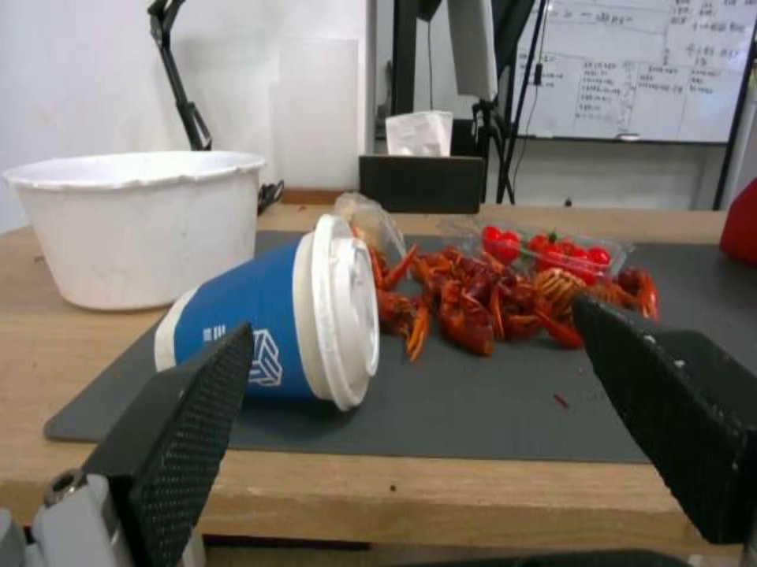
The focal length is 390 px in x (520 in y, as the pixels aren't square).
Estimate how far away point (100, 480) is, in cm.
6.5
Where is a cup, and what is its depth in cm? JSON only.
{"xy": [267, 330], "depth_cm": 20.4}
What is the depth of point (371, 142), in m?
0.832
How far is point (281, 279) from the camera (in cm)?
20.9
